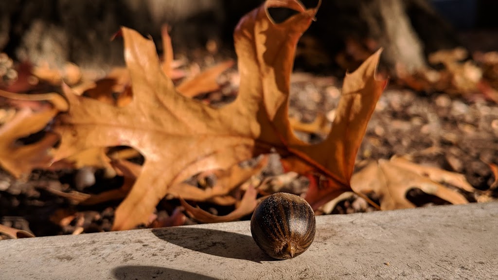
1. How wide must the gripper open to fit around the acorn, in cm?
1.5
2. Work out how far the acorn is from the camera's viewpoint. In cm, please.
15.4
